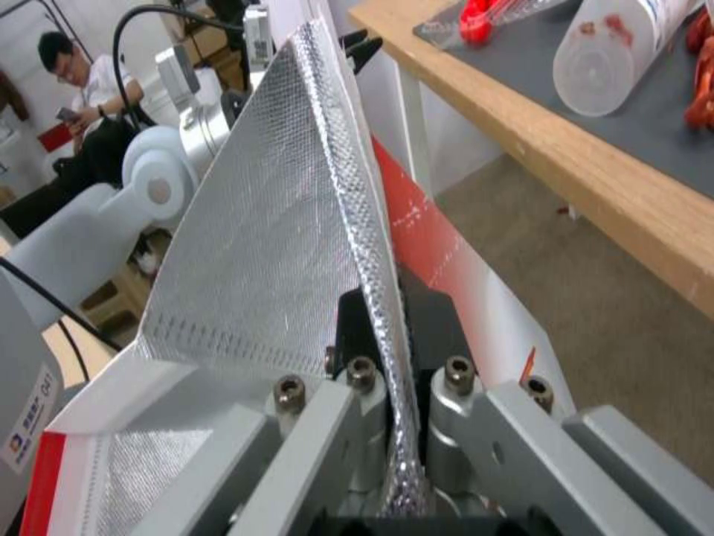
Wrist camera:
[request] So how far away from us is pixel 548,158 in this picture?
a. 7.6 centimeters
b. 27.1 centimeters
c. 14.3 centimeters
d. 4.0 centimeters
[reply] b
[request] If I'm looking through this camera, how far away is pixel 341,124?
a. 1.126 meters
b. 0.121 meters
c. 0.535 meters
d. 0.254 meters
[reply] b
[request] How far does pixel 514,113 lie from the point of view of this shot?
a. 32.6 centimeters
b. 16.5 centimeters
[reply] a
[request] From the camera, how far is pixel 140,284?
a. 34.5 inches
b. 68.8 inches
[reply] b
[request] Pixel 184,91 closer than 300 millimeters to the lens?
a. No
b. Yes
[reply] a
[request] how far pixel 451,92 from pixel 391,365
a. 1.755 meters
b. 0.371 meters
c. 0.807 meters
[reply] b
